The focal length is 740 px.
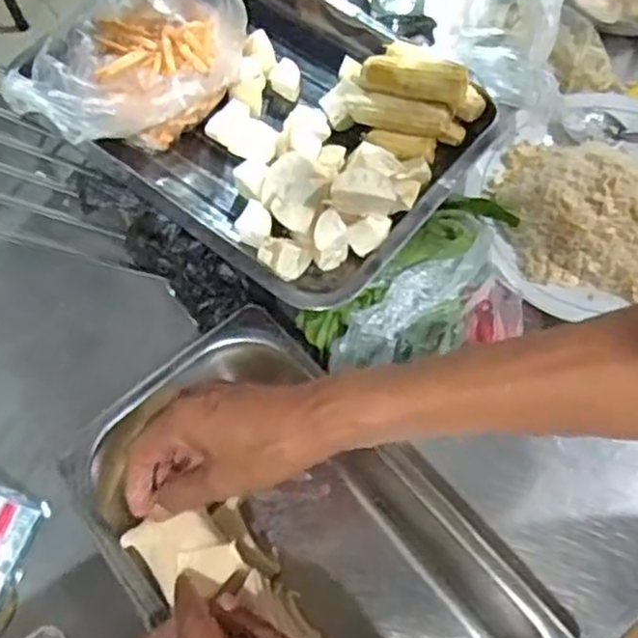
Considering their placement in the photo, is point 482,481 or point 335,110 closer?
point 482,481

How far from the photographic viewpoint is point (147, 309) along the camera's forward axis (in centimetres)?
60.4

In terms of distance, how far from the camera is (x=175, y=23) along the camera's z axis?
2.007 feet

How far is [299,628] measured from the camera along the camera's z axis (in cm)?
46.7

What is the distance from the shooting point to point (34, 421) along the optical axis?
1.961ft

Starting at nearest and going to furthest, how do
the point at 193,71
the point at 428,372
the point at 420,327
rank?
the point at 428,372 < the point at 420,327 < the point at 193,71

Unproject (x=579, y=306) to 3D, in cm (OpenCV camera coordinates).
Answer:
(19.4, -1.0, 54.5)

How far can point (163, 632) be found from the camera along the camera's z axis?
41.8 centimetres

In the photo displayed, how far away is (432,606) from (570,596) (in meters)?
0.09

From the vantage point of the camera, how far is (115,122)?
535 millimetres

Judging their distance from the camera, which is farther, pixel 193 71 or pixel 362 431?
pixel 193 71

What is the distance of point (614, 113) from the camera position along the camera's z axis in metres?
0.61

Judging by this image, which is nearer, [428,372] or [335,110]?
[428,372]

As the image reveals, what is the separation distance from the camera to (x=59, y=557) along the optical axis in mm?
531

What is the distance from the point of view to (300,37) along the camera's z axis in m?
0.66

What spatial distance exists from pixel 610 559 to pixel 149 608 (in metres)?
0.30

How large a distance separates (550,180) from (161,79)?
0.32 meters

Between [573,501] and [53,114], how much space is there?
0.45 m

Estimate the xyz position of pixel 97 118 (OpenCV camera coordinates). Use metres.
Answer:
(-0.158, -0.144, 0.527)

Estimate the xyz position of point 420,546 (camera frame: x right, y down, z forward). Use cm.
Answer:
(6.8, 15.1, 50.3)

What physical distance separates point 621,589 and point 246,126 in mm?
434

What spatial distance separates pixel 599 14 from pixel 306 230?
397mm

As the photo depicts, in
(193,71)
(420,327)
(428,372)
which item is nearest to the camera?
(428,372)
